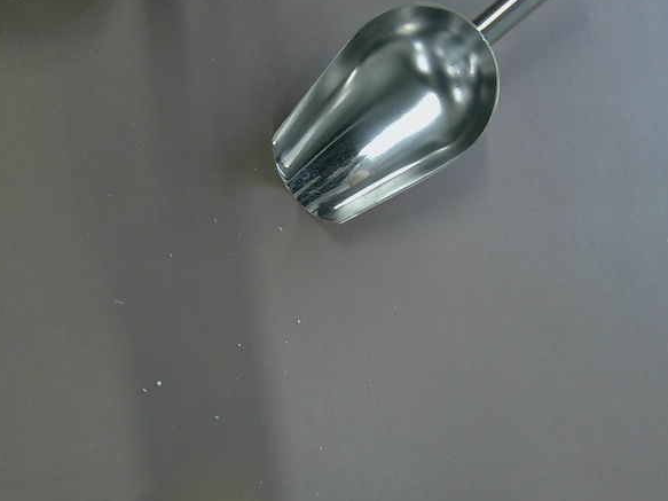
- Determine the distance from the surface at (544, 84) to the metal scoop at (390, 111). I need it in centimeters. Tell me briefly.
- 11.0cm or so.
- Estimate how far from the lens the surface at (312, 491) is. I need it in centimeters. Tell me briefly.
- Maybe 36.0cm.
